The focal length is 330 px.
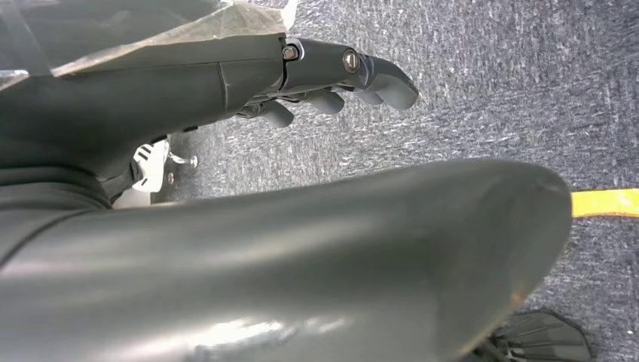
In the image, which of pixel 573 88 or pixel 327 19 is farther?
pixel 327 19

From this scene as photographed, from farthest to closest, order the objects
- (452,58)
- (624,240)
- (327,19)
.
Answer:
(327,19) → (452,58) → (624,240)

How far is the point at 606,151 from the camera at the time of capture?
475 mm

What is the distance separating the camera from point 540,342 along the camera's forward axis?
488 mm

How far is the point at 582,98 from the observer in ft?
1.623

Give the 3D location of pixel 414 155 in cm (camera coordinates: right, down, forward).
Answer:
(19.8, -4.8, 68.4)

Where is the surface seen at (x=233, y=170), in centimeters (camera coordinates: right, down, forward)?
(-30.5, -2.9, 114.4)

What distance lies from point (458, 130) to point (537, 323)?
345 mm

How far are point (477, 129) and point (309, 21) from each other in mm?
583

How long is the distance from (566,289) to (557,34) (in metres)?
0.403

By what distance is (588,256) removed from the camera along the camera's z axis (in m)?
0.478

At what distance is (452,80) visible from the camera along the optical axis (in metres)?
0.633

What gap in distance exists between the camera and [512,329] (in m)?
0.507

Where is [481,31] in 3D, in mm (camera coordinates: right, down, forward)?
(300, -273, 598)

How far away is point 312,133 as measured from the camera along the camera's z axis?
89.6cm

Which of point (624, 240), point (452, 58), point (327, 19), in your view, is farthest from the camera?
point (327, 19)

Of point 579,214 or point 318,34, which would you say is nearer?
point 579,214

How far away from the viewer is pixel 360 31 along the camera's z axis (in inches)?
31.61

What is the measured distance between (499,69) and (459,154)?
16.3 centimetres

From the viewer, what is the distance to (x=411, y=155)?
0.687m

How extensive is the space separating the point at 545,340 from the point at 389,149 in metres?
0.433
